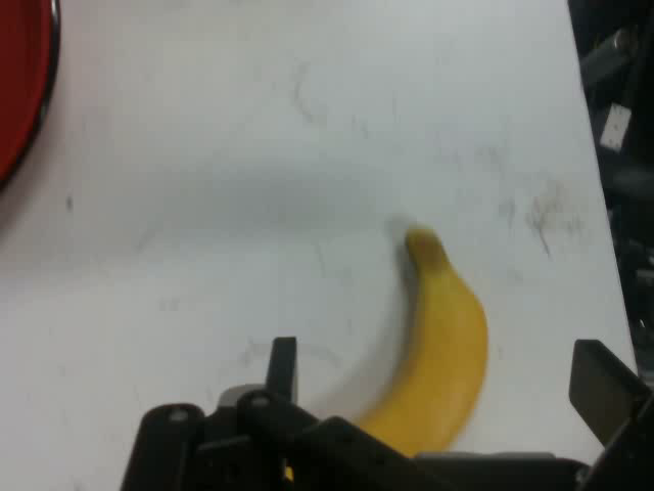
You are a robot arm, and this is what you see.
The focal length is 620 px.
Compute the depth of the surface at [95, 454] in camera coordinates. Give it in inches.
13.1 inches.
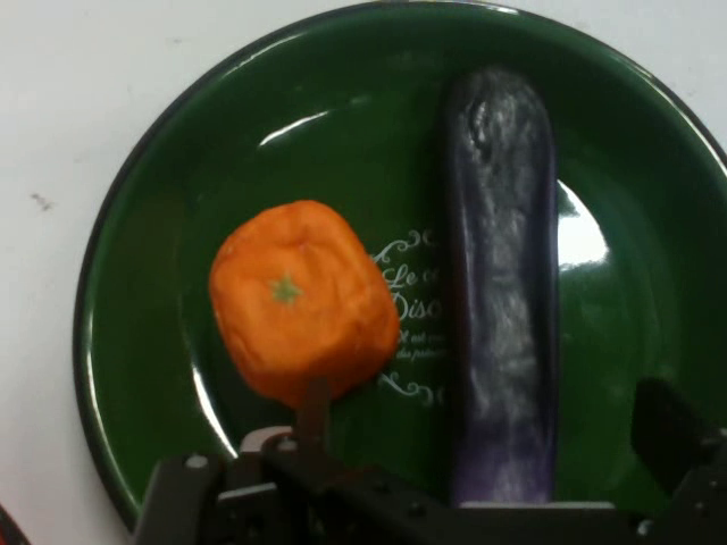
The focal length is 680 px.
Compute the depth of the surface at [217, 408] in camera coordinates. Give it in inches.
9.4 inches.
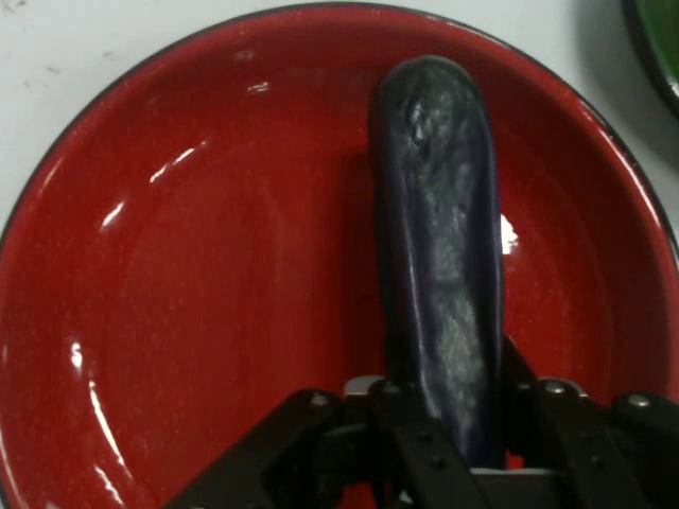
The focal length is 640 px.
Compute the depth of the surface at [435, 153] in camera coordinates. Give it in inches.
6.6 inches.
